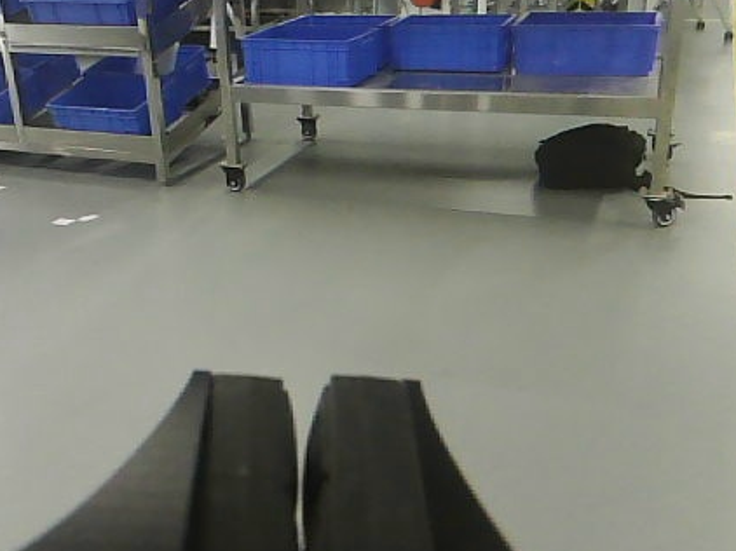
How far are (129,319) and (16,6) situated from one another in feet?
5.326

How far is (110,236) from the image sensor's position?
2.588 meters

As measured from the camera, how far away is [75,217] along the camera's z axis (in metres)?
2.750

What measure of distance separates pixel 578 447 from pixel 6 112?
2.532 meters

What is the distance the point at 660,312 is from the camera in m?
2.140

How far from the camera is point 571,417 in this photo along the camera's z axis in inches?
68.31

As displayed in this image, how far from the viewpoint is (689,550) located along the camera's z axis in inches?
55.57

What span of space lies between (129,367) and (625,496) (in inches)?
41.05

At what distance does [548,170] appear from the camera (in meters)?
2.994

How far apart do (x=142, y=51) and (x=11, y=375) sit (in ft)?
4.636

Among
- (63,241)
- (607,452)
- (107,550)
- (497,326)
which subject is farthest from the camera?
(63,241)

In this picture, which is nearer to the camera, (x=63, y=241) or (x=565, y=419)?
(x=565, y=419)

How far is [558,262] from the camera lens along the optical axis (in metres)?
2.414

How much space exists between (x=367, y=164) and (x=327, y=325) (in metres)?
1.266

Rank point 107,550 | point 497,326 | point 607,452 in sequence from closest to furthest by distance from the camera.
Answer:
1. point 107,550
2. point 607,452
3. point 497,326

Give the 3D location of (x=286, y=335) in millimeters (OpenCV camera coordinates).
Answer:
(-192, 143, 2021)

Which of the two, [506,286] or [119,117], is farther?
[119,117]

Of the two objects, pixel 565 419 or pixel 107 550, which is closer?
pixel 107 550

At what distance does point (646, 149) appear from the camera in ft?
9.745

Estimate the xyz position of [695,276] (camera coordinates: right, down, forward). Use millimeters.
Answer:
(836, 0, 2323)

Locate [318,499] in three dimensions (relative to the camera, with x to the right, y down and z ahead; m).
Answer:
(-0.005, 0.023, 0.091)

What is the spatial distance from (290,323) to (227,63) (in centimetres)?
116.3

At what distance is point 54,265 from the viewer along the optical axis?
2.395 meters
